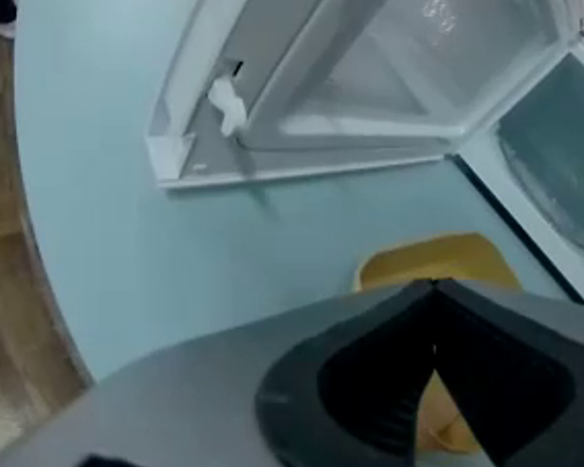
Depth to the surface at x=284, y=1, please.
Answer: 9.4 cm.
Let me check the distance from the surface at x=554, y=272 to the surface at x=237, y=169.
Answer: 43.8 cm.
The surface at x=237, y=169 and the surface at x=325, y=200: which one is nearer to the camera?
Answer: The surface at x=237, y=169.
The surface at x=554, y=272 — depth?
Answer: 35.2 cm.
